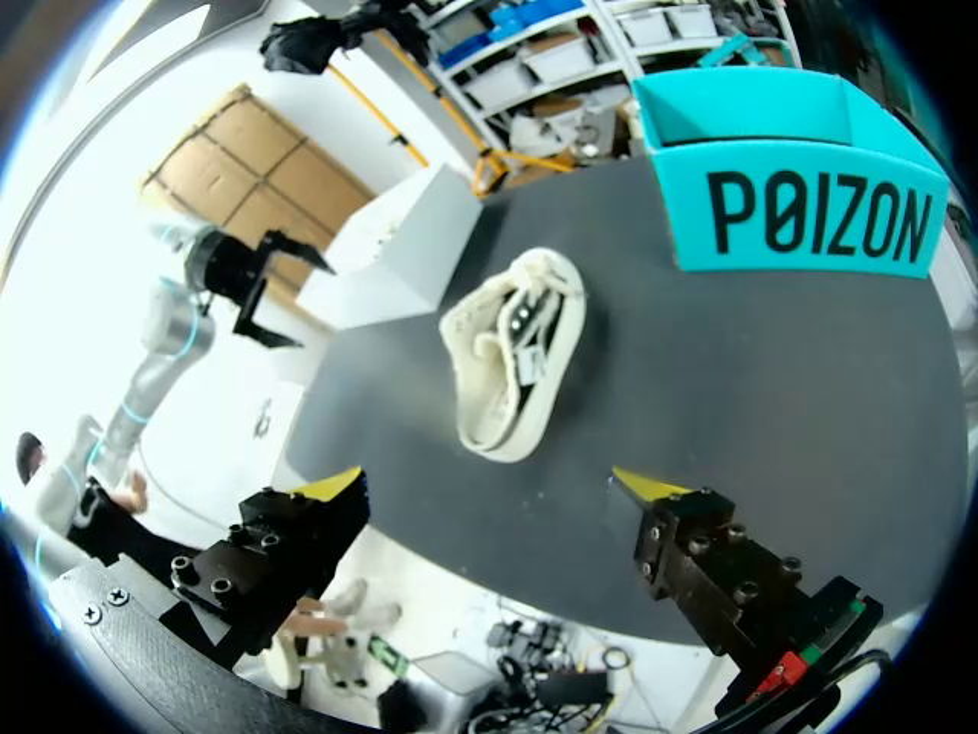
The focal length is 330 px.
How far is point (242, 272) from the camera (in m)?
0.283
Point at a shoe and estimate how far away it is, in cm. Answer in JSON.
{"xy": [512, 350], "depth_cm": 29.4}
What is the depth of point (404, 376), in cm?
50.9
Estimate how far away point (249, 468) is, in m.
1.188
